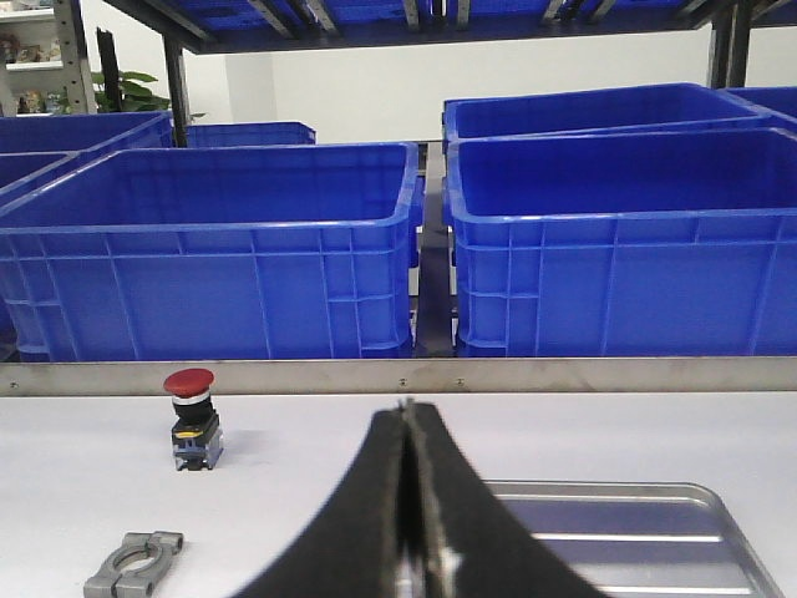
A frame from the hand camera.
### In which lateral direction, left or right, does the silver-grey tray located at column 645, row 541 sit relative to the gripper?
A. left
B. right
B. right

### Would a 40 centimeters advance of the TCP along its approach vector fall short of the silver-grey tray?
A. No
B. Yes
A. No

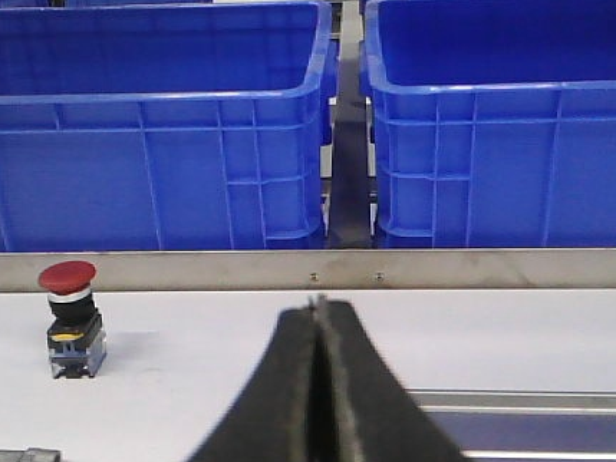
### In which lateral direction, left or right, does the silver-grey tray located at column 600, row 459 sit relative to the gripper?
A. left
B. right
B. right

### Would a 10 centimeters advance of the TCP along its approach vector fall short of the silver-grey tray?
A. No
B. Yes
B. Yes

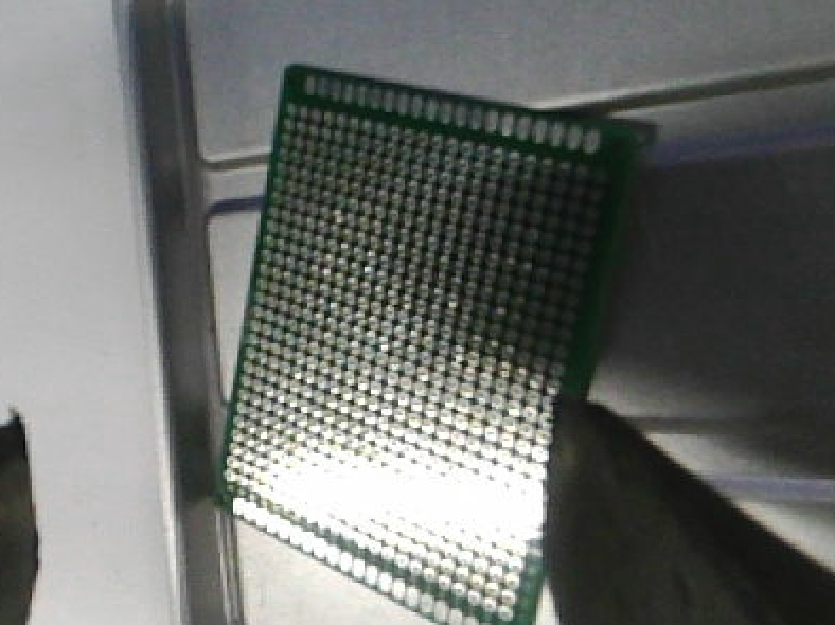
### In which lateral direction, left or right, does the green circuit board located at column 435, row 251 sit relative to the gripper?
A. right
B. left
A. right

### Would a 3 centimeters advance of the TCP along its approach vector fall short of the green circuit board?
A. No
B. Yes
B. Yes

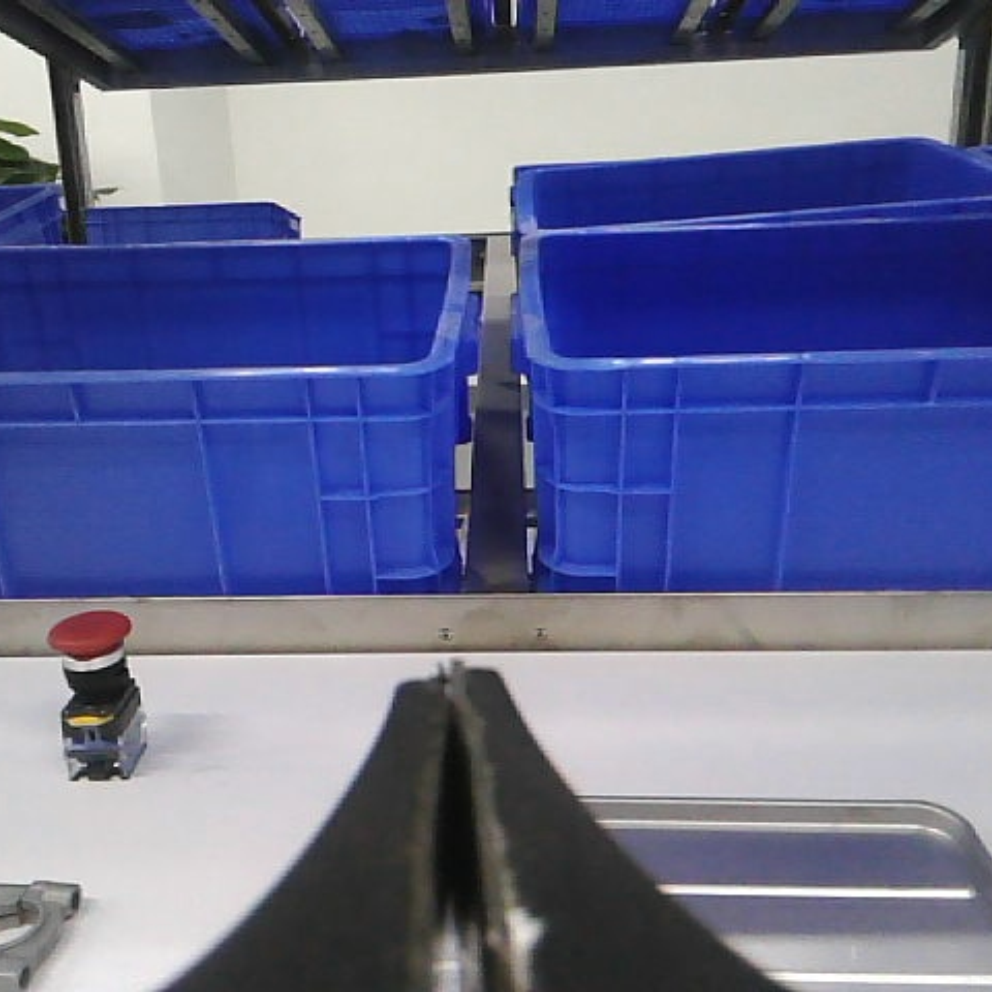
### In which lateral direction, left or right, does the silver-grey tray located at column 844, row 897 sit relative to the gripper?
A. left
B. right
B. right

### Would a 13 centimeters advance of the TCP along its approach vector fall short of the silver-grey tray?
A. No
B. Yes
B. Yes

